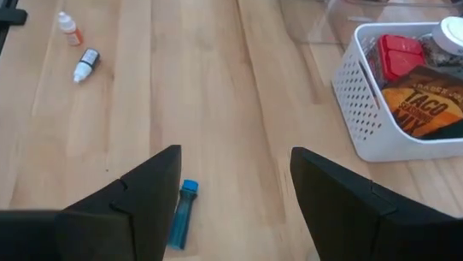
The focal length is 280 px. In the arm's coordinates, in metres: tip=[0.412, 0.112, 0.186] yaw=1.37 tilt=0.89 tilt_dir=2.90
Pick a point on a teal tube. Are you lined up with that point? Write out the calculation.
Teal tube: pixel (181, 215)
Going straight down, the gripper lands at: (216, 226)
Offset right in the image ≈ -0.034 m
Offset up in the image ≈ 0.007 m
Image right, in the arm's axes = (cos(yaw), sin(yaw)) = (cos(1.37), sin(1.37)) = (0.199, 0.980)
Image up, in the arm's axes = (-sin(yaw), cos(yaw)) = (-0.980, 0.199)
Move = offset right × image right + offset up × image up = -0.034 × (0.199, 0.980) + 0.007 × (-0.980, 0.199) = (-0.014, -0.032) m
Goal = tip + move = (0.412, 0.112) + (-0.014, -0.032) = (0.398, 0.080) m
Length of the move = √((-0.014)² + (-0.032)²) = 0.035 m
Lined up (within 0.02 m)? 0.035 ≥ 0.02, so no
